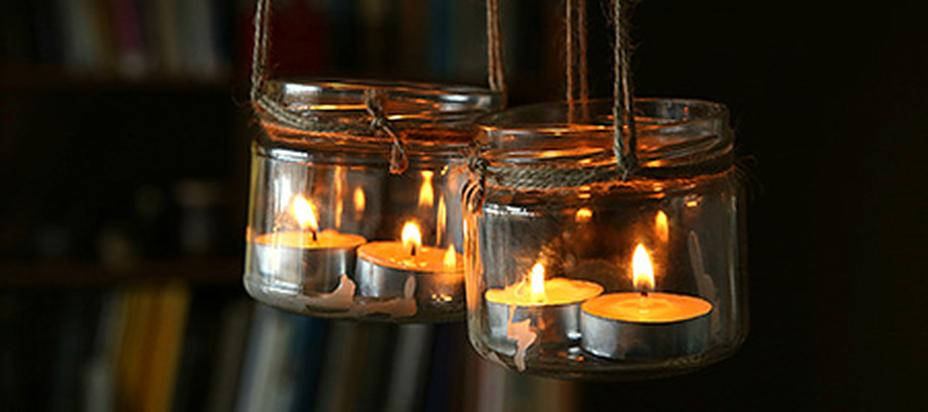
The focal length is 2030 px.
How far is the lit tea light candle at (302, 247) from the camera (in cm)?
63.1
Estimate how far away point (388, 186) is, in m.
0.632
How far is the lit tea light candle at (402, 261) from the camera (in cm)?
62.5
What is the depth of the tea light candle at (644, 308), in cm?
56.0
